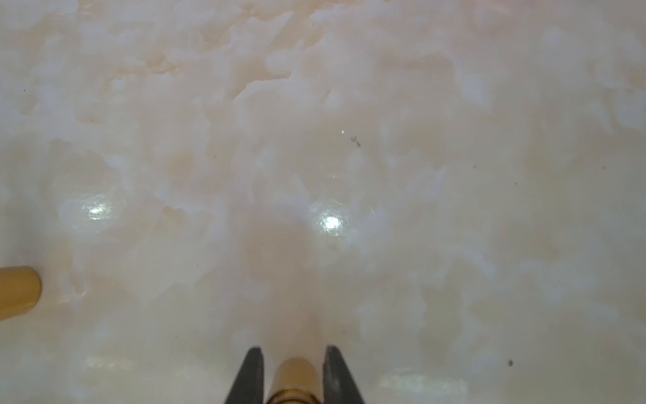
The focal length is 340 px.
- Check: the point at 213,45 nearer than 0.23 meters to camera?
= yes
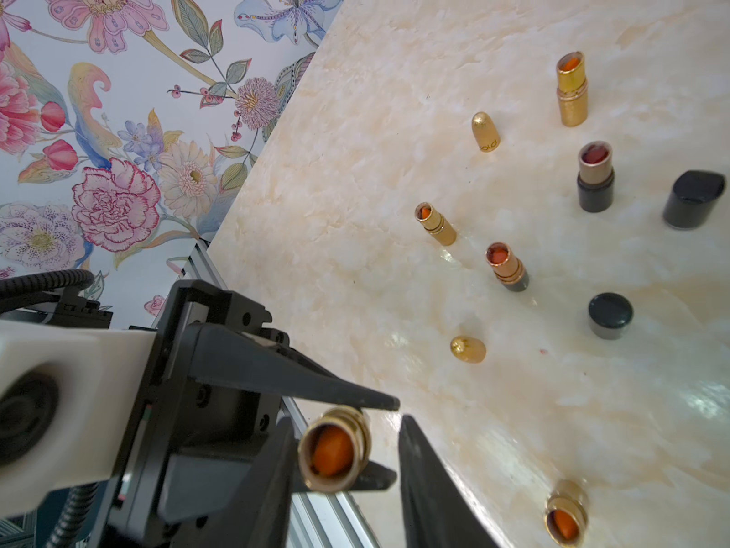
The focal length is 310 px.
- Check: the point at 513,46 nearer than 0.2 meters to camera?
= no
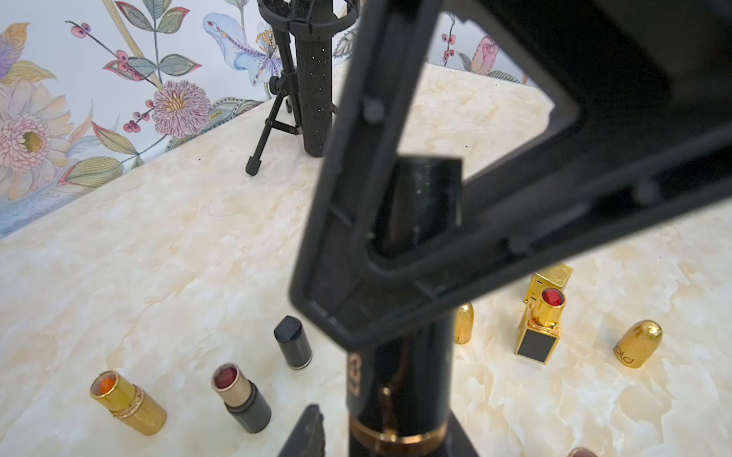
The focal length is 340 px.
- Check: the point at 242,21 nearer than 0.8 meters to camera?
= yes
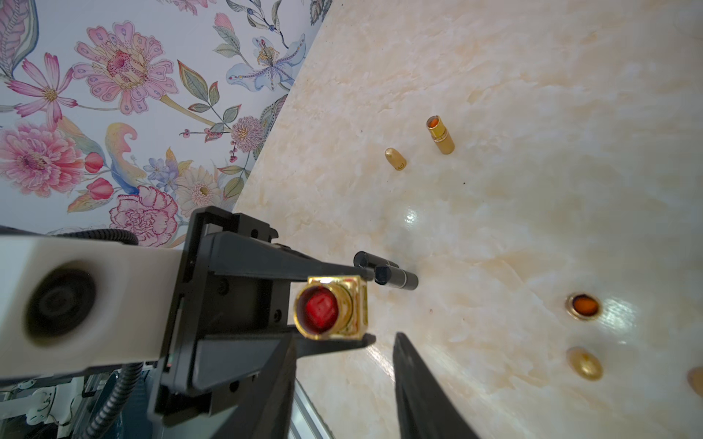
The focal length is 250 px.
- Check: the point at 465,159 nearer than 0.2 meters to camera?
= no
